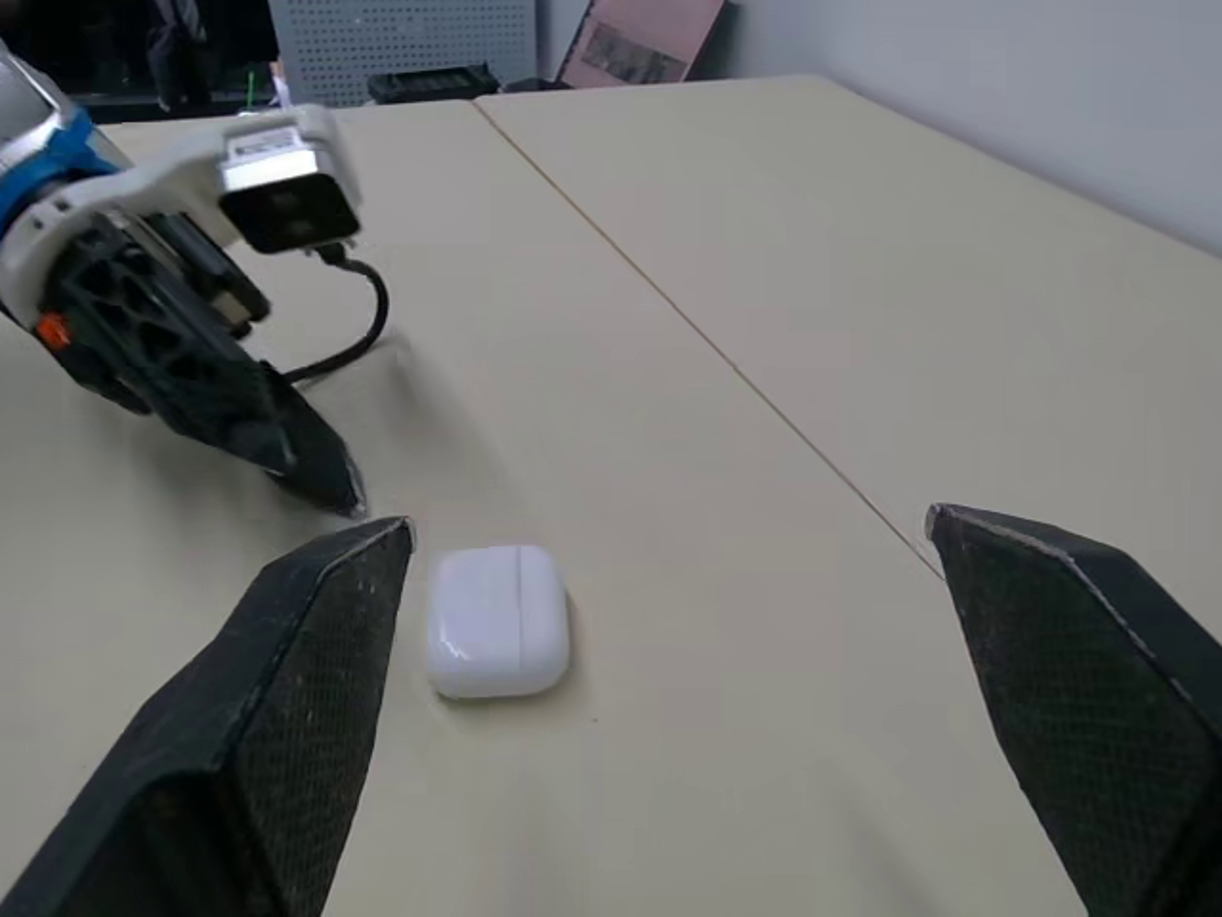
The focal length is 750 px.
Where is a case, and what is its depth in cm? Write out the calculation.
Location: (497, 621)
Edges: (428, 625), (569, 619)
Size in pixels = sqrt((569 - 428)^2 + (625 - 619)^2) = 141 px
Physical size ≈ 4.1 cm
Depth = focal length * physical size / size in pixels = 750 * 4.1 / 141 = 21.8 cm
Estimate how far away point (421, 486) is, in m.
0.28
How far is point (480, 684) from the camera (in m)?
0.21
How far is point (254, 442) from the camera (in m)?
0.23
